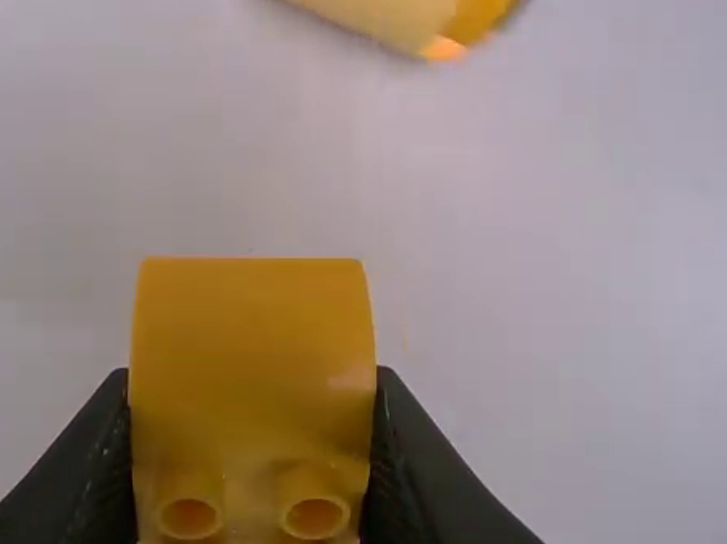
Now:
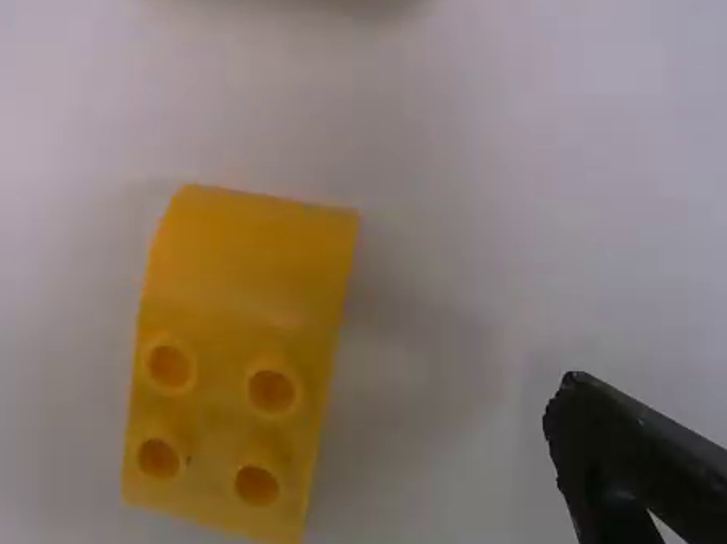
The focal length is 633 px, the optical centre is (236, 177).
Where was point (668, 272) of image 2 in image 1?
[513, 264]
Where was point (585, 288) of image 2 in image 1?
[464, 267]
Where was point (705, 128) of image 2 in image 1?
[552, 180]
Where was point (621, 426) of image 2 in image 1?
on the gripper
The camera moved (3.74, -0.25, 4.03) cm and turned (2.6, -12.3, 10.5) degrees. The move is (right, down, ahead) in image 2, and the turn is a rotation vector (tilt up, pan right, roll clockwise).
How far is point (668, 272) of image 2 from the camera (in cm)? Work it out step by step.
Same point in image 1: (513, 264)
Lens distortion: small
With the camera's turn undone = (513, 264) rotated by (-2.6, 12.3, -10.5) degrees = (713, 234)
Shift in x = 713 − 668 = 45 px
Pixels from centre = 713 − 236 = 477 px
Depth = (focal length × move right − pixels from centre × move ahead) / shift = (633 × 3.74 − 477 × 4.03) / 45 = (2367.42 − 1922.31) / 45 = 445.11 / 45 = 9.9 cm
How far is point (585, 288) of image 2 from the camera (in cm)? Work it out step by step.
Same point in image 1: (464, 267)
Lens distortion: small
With the camera's turn undone = (464, 267) rotated by (-2.6, 12.3, -10.5) degrees = (652, 247)
Shift in x = 652 − 585 = 67 px
Pixels from centre = 652 − 236 = 416 px
Depth = (focal length × move right − pixels from centre × move ahead) / shift = (633 × 3.74 − 416 × 4.03) / 67 = (2367.42 − 1676.48) / 67 = 690.94 / 67 = 10.3 cm
